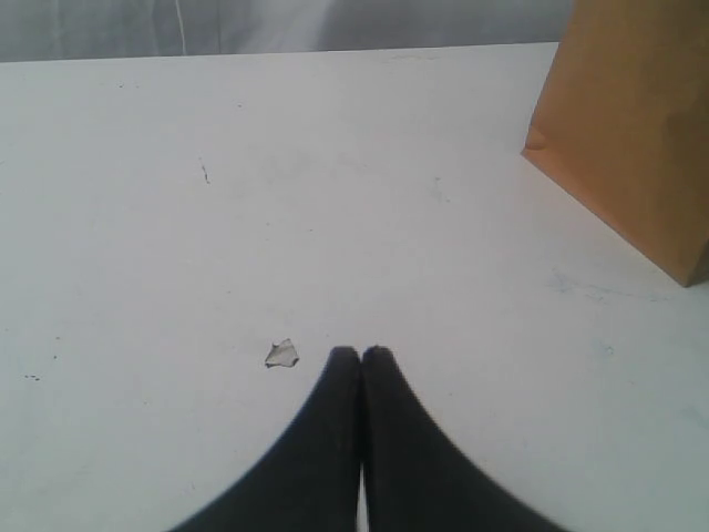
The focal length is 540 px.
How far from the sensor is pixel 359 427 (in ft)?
0.29

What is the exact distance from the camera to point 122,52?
697 mm

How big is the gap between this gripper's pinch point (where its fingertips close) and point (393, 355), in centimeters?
24.6

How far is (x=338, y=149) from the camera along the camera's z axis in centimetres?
56.4

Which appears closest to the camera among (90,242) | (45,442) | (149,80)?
(45,442)

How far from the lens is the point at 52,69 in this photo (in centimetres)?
63.0

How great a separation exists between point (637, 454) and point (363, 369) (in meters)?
0.29

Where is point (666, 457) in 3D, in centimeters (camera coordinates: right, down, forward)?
(18.6, 12.8, 32.6)

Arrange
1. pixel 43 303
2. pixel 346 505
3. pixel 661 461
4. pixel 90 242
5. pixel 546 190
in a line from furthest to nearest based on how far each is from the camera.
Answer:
pixel 546 190, pixel 90 242, pixel 43 303, pixel 661 461, pixel 346 505

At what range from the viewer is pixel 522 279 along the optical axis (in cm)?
43.8

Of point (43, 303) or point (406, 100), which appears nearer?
point (43, 303)

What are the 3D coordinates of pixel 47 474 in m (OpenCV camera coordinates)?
(-0.154, 0.118, 0.278)

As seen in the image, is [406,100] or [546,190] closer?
[546,190]

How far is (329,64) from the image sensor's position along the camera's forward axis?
728 mm

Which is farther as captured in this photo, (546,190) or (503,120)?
(503,120)

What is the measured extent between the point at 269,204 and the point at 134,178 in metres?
0.12

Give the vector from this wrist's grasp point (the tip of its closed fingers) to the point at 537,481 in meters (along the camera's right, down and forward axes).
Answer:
(0.101, 0.101, 0.185)

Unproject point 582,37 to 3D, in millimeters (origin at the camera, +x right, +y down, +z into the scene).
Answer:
(193, -171, 462)

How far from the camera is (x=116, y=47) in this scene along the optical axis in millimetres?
690

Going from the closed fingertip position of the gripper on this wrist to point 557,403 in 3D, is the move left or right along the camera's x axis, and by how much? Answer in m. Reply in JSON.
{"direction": "right", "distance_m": 0.128}

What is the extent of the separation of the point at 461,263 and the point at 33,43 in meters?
0.56

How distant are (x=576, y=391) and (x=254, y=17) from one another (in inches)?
23.56

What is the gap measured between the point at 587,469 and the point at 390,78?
53.7 cm

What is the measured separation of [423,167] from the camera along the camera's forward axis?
55.4 centimetres

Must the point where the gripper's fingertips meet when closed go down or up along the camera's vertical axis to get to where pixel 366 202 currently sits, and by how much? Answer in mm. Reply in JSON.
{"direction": "up", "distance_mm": 68}

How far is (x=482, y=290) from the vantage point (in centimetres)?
42.2

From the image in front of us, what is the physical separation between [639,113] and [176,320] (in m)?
0.38
